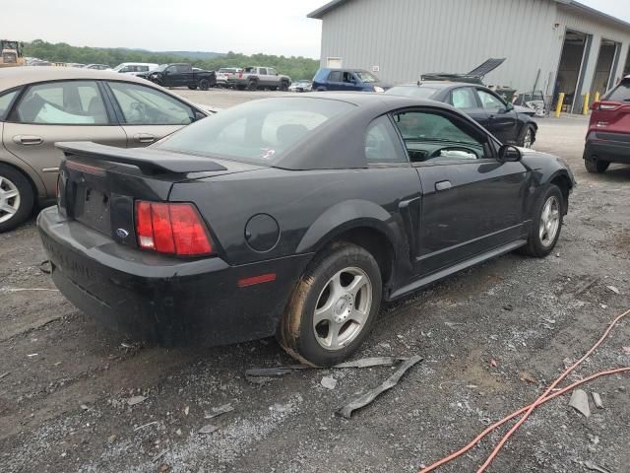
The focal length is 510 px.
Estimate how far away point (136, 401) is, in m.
2.49
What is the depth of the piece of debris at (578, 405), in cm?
259.2
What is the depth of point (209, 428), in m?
2.31
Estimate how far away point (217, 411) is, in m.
2.43
